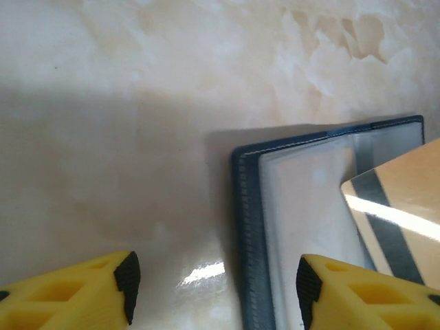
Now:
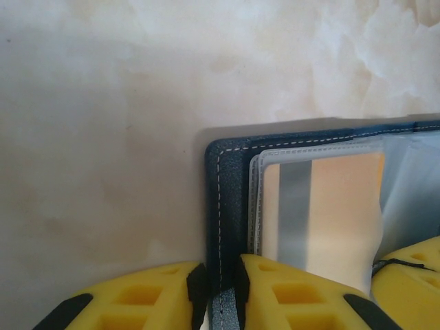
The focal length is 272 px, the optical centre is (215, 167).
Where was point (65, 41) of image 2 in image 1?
[94, 68]
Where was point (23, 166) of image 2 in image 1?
[60, 159]
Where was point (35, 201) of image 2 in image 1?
[67, 186]
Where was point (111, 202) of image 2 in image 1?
[125, 189]
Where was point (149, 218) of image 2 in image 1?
[154, 204]
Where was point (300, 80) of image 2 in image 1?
[266, 97]
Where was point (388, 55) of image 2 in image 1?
[332, 79]
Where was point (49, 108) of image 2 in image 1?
[80, 116]
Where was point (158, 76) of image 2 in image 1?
[159, 93]
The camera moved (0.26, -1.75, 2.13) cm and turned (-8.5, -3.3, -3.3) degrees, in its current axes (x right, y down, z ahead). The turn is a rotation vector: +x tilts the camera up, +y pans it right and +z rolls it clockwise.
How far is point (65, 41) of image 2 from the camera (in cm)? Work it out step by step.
In image 1: (94, 68)
Lens distortion: small
Corrected for the turn = (94, 68) rotated by (8.5, 3.3, 3.3) degrees = (112, 16)
Parallax in x = 112 − 65 = 47 px
Pixels from centre = 112 − 215 = -103 px
Depth = (focal length × move right − pixels from centre × move ahead) / parallax = (272 × 0.26 − (-103) × 2.13) / 47 = (70.72 − (-219.39)) / 47 = 290.11 / 47 = 6.2 cm
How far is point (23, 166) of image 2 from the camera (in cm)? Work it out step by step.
In image 1: (60, 159)
Lens distortion: small
Corrected for the turn = (60, 159) rotated by (8.5, 3.3, 3.3) degrees = (79, 111)
Parallax in x = 79 − 23 = 56 px
Pixels from centre = 79 − 215 = -136 px
Depth = (focal length × move right − pixels from centre × move ahead) / parallax = (272 × 0.26 − (-136) × 2.13) / 56 = (70.72 − (-289.68)) / 56 = 360.4 / 56 = 6.4 cm
